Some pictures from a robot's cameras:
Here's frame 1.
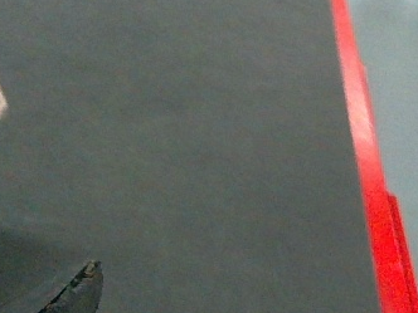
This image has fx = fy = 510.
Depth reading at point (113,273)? 37.5 centimeters
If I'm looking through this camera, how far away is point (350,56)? 77.8 centimeters
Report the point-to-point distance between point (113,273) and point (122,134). 17.2 centimeters
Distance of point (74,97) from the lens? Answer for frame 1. 54.6 centimeters
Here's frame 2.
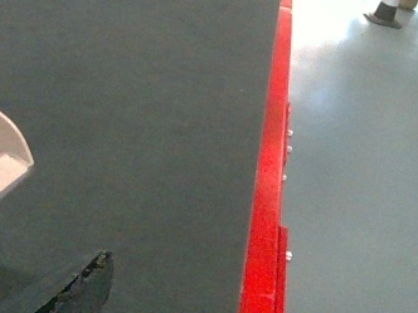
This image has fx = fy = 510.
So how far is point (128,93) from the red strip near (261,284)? 36.4 centimeters
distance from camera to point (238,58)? 88.5 centimeters
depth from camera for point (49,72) 72.3 centimeters
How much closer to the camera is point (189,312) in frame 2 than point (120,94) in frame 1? 15.3 centimeters
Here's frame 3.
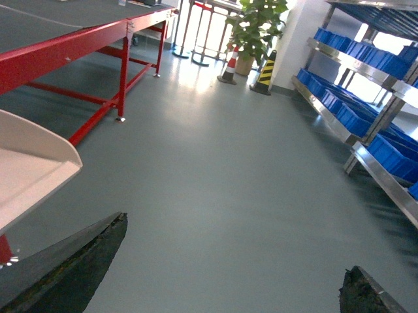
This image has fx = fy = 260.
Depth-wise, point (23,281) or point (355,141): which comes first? point (23,281)
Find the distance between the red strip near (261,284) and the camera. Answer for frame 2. 46.1 centimeters
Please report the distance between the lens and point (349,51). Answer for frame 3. 272.2 centimeters
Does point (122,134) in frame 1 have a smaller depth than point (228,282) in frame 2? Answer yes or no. no
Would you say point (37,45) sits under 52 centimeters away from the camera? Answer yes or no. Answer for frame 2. no
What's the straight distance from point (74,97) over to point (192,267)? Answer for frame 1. 24.7 centimeters
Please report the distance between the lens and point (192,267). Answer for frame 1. 39.2 centimeters
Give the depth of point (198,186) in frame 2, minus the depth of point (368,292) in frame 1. 17.4 centimeters
